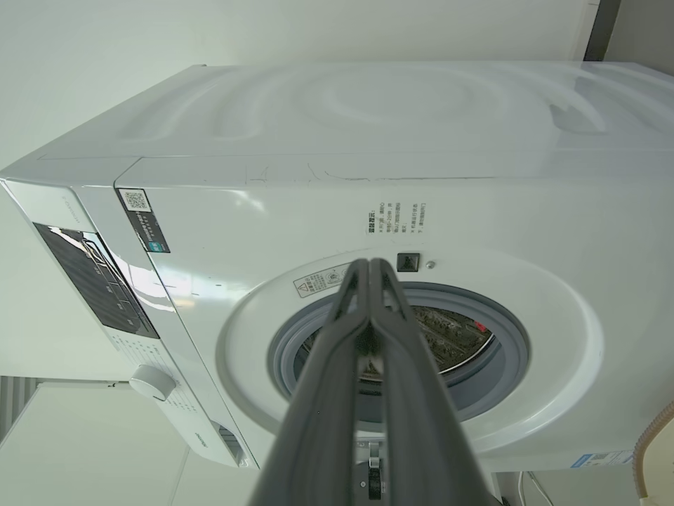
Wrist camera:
What depth does the camera see pixel (628, 31) at, in centimeters?
62.4 centimetres
How far apart, point to point, are pixel (566, 175) and pixel (651, 478), in centimeters?
48.8 centimetres
please estimate depth for pixel (449, 50)
I need it in centimeters.
71.9 centimetres
Tell which is farther away: pixel (671, 307) or pixel (651, 478).
Pixel (651, 478)
For this image, determine the depth of pixel (195, 349). I need it in centimeters.
43.1 centimetres
Give me the range from the camera to pixel (127, 437). I need it in centimeters.
131.9 centimetres
How far away from the viewer does pixel (566, 175) sit, in centimeters?
26.1 centimetres
Estimate the distance that separates pixel (671, 307) and pixel (449, 50). I need it in centimeters.
63.5 centimetres
